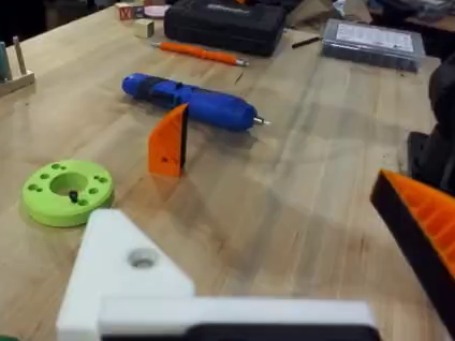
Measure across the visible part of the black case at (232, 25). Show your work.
True size ≈ 23.2 cm
Edge pixels: (166, 14), (280, 33)
Size in the image = √((280 - 166)² + (33 - 14)²) = 116 px
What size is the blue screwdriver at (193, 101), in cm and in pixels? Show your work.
True size ≈ 22.1 cm
Edge pixels: (124, 80), (268, 124)
Size in the image = √((268 - 124)² + (124 - 80)²) = 151 px
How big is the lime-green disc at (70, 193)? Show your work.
True size ≈ 8.8 cm
Edge pixels: (21, 193), (113, 193)
Size in the image = 113 - 21 = 92 px
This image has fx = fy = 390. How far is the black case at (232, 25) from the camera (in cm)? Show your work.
Depth = focal length · true size / size in the image = 390 · 23.2 / 116 = 78.0 cm
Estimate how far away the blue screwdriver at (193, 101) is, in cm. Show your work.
Depth = focal length · true size / size in the image = 390 · 22.1 / 151 = 57.1 cm
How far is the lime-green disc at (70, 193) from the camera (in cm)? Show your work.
Depth = focal length · true size / size in the image = 390 · 8.8 / 92 = 37.3 cm
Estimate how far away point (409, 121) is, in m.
0.61
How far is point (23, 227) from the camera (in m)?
0.37
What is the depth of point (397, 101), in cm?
66.2
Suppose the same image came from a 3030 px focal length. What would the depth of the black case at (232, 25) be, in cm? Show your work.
Depth = focal length · true size / size in the image = 3030 · 23.2 / 116 = 606.0 cm
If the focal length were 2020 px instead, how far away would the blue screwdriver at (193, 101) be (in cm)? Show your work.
Depth = focal length · true size / size in the image = 2020 · 22.1 / 151 = 295.6 cm
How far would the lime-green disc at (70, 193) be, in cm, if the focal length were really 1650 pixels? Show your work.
Depth = focal length · true size / size in the image = 1650 · 8.8 / 92 = 157.8 cm
